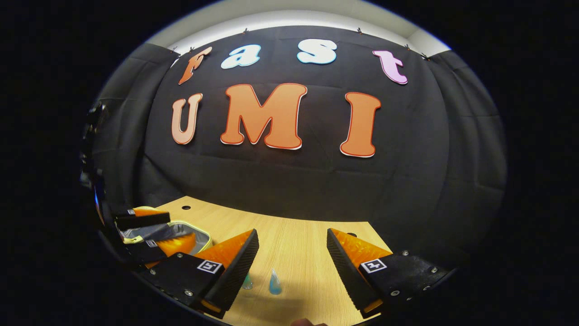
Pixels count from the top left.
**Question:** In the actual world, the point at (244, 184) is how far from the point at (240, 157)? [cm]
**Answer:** 13.9 cm

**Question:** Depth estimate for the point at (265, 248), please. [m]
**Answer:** 0.475 m

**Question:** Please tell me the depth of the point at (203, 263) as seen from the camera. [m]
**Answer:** 0.066 m

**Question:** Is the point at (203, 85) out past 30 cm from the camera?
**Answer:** yep

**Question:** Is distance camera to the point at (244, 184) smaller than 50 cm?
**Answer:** nope

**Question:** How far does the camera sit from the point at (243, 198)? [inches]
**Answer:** 27.1 in

